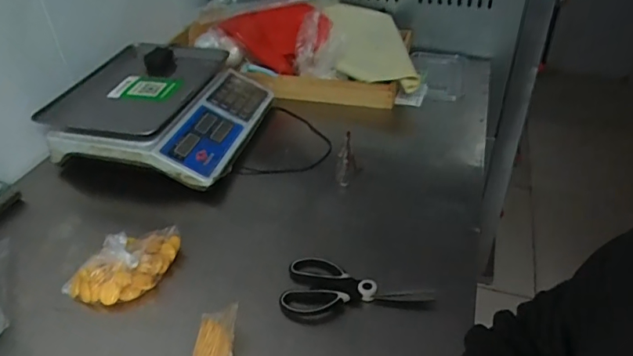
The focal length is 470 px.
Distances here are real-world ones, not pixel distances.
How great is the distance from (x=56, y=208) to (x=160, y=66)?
341mm

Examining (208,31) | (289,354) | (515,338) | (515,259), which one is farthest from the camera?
(515,259)

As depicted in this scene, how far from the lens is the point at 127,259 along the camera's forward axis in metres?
0.625

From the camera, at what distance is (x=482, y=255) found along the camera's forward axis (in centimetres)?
140.0

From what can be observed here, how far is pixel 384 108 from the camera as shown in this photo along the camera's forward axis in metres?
0.992

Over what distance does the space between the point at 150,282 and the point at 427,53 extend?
866 mm

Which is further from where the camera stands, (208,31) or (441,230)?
(208,31)

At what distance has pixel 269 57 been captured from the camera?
1.006 meters

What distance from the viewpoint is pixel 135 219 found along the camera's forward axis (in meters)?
0.884

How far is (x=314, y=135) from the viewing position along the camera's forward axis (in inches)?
35.83

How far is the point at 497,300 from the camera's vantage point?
5.066 ft

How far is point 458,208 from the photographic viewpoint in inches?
29.86

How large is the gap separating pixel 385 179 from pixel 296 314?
0.299 meters

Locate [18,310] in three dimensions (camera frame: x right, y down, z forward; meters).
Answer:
(-0.395, 0.176, 0.623)

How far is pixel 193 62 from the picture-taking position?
98.7 centimetres

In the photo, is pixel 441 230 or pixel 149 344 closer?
pixel 149 344

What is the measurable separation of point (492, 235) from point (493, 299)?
235mm

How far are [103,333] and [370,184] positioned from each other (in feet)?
1.475

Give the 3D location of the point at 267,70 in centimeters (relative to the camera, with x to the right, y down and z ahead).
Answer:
(-10.6, -23.1, 101.4)

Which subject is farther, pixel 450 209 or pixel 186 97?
pixel 186 97

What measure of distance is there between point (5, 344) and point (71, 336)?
3.23 inches

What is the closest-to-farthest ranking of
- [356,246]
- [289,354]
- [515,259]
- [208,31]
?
[289,354] → [356,246] → [208,31] → [515,259]

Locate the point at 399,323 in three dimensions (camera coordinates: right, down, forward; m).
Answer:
(0.106, 0.184, 0.596)
